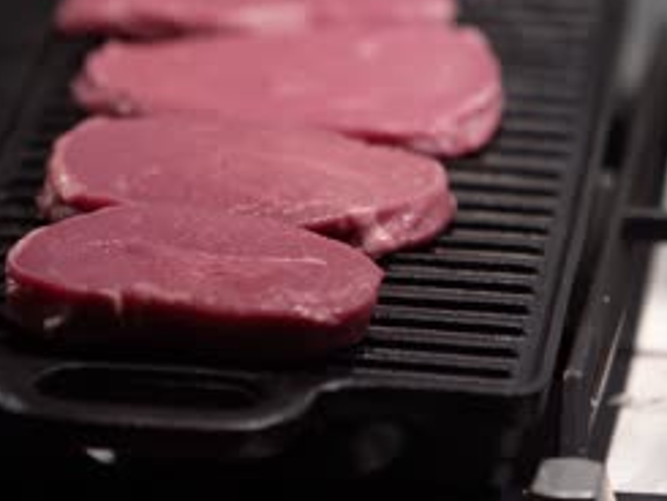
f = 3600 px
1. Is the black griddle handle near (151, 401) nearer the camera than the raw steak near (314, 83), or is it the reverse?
The black griddle handle sits closer.
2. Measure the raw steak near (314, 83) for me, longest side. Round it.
Probably 15 centimeters.
